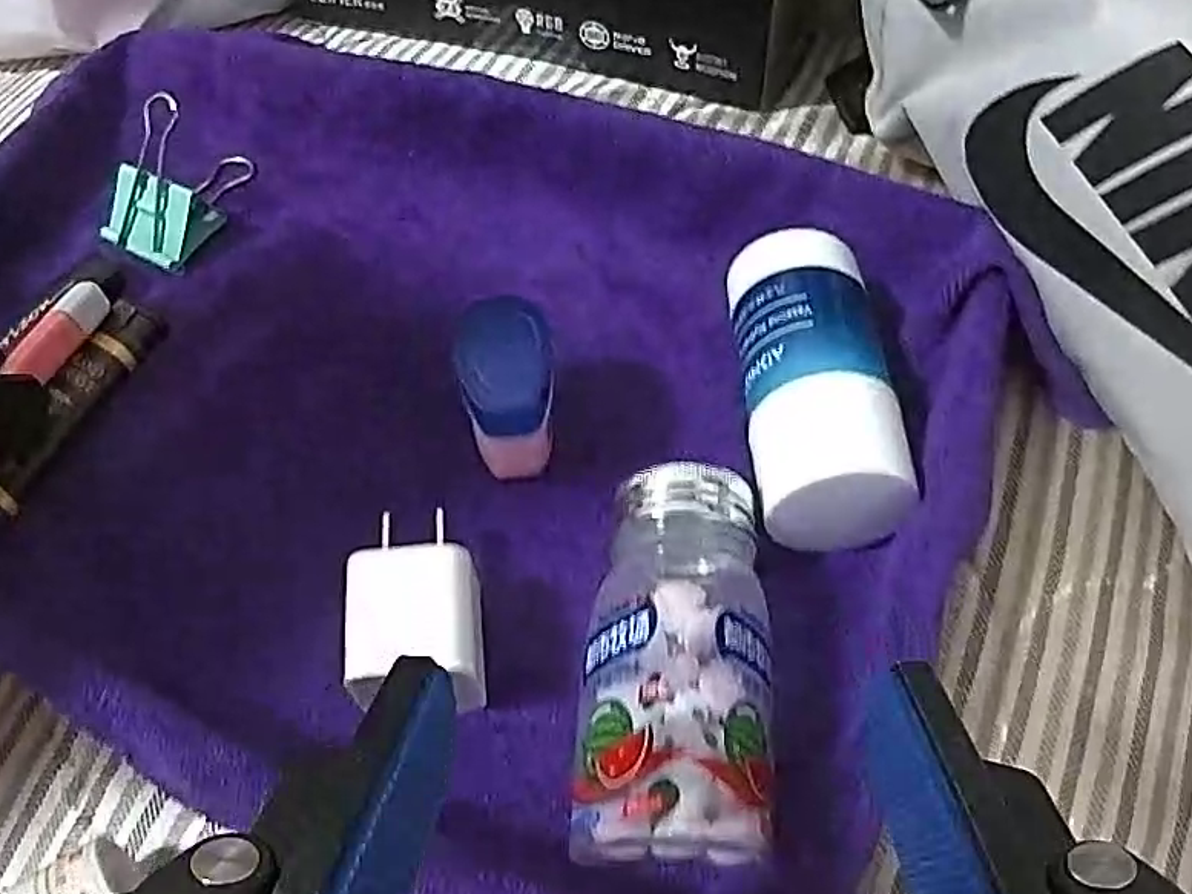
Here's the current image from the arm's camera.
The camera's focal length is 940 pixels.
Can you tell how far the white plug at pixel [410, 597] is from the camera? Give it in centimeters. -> ~18 cm.
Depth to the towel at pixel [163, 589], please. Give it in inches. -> ~8 in.
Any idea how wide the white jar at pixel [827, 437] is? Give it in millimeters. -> ~33 mm.
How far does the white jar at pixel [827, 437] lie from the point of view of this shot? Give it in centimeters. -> ~20 cm.
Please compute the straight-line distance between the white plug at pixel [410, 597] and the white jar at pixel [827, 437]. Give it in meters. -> ~0.09 m.
